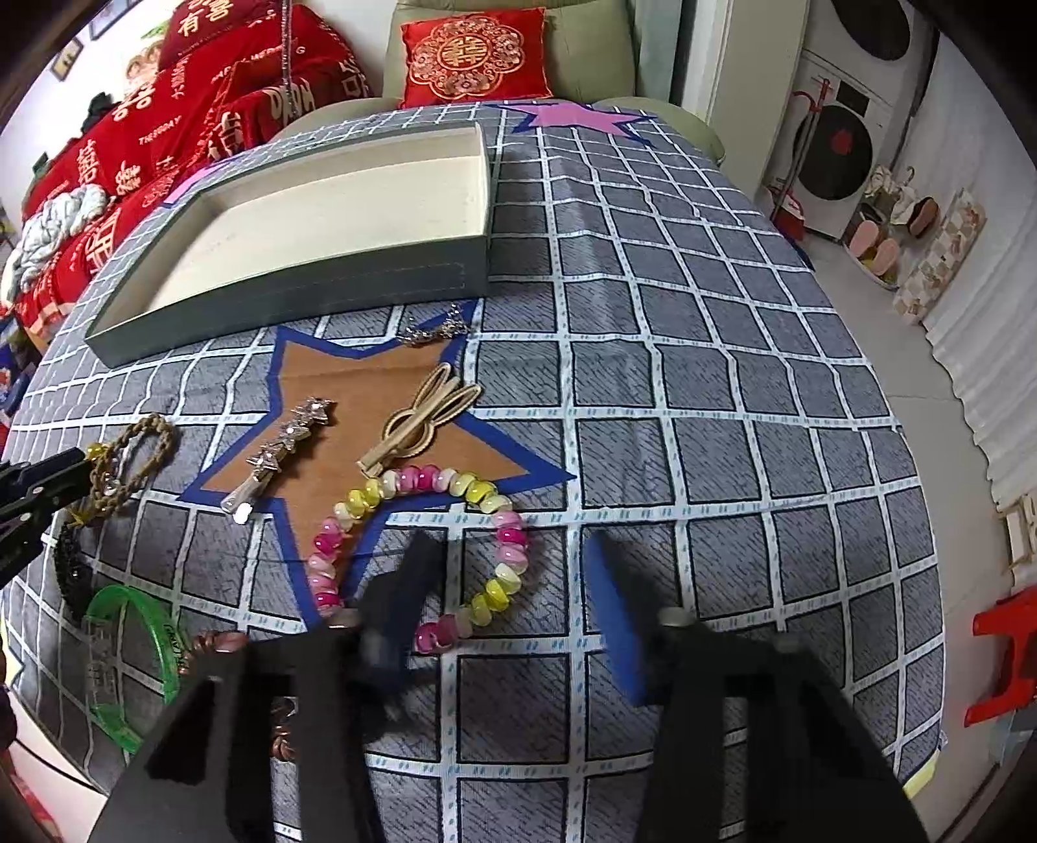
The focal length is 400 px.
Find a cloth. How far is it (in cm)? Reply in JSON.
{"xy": [713, 390], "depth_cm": 15.8}
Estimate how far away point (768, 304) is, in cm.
19.2
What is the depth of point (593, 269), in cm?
19.5
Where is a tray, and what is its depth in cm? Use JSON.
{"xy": [292, 286], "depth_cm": 16.1}
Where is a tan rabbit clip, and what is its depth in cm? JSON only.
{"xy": [422, 422], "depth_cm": 14.8}
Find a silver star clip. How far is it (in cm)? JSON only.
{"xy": [286, 448], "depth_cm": 13.9}
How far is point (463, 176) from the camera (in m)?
0.26
